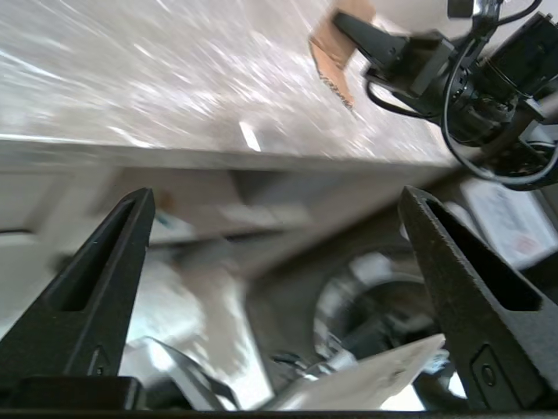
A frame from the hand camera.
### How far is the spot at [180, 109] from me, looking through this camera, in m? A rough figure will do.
It's about 0.41 m away.

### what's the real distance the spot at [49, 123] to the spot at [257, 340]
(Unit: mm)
Estimated: 1195 mm.

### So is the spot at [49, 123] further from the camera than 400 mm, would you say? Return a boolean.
False

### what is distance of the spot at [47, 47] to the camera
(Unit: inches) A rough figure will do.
About 13 in from the camera.

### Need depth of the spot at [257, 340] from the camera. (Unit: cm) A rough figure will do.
The spot at [257, 340] sits about 136 cm away.

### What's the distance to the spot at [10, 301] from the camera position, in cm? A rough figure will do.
I'd say 66 cm.

